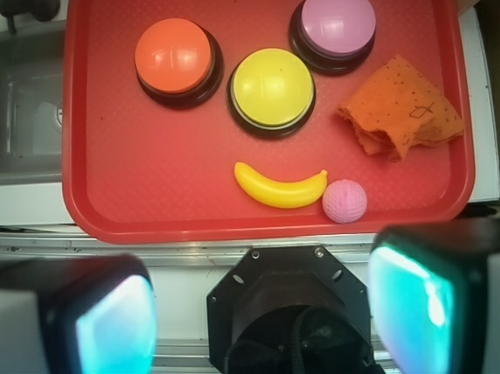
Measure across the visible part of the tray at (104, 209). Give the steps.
Physical size ≈ 41.1 cm
Edges: (64, 100), (467, 100)
Size in pixels = 467 − 64 = 403 px
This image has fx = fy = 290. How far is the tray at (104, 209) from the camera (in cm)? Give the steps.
Depth = focal length × physical size / size in pixels = 290 × 41.1 / 403 = 29.6 cm
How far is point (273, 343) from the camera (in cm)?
19.0
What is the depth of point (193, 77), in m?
0.26
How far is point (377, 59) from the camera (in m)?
0.30
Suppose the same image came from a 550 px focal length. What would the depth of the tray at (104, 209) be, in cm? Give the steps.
Depth = focal length × physical size / size in pixels = 550 × 41.1 / 403 = 56.1 cm
